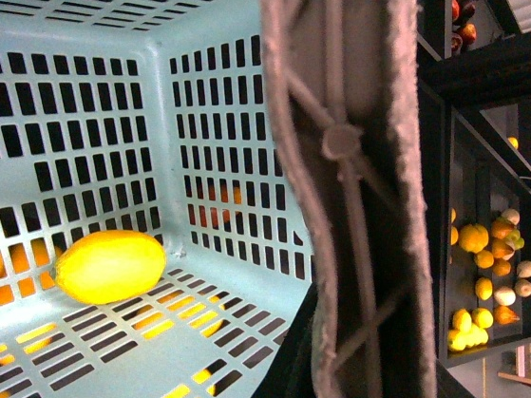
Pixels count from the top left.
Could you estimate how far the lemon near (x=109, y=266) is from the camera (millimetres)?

Looking through the camera, the lemon near (x=109, y=266) is about 276 millimetres away.

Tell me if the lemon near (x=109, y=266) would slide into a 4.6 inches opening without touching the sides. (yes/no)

Yes

